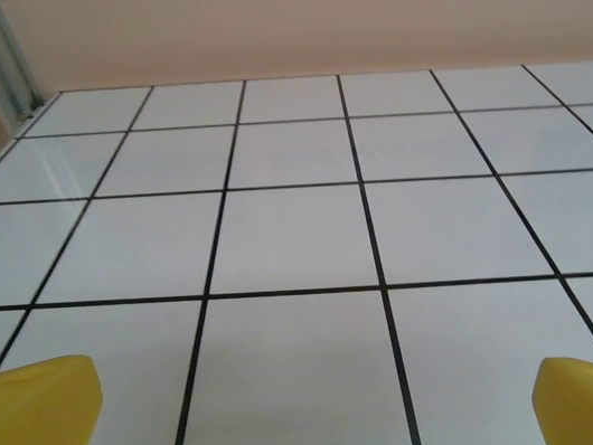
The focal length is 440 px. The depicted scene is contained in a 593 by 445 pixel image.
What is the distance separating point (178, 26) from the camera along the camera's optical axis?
0.47 meters

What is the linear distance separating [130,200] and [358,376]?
21.0cm

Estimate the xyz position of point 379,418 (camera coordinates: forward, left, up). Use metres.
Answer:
(0.191, -0.036, -0.085)

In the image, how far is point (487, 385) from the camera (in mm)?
198

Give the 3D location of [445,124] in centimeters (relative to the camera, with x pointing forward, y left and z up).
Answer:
(37.9, -13.0, 8.5)

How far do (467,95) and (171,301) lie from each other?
13.11 inches

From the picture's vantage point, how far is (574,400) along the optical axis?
0.259ft

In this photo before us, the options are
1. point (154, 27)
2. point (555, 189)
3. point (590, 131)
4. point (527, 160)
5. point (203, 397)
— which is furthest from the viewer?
point (154, 27)

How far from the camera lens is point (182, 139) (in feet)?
1.28

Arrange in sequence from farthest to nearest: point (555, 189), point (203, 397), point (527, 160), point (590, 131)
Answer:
point (590, 131) → point (527, 160) → point (555, 189) → point (203, 397)

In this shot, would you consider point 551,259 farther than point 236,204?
No

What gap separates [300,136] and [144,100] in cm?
18.5

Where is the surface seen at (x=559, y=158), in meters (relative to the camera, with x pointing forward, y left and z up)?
(0.329, -0.202, 0.049)

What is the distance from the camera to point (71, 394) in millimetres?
87

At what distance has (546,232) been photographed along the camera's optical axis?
0.888ft

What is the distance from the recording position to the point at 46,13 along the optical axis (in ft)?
1.51

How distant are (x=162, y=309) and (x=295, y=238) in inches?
3.54

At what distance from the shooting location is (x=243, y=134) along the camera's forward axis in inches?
15.27

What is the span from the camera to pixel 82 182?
1.140 ft

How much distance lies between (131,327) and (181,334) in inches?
1.13

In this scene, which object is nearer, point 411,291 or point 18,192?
point 411,291

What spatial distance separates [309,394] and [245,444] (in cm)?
3.5

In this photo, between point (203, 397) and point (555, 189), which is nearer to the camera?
point (203, 397)
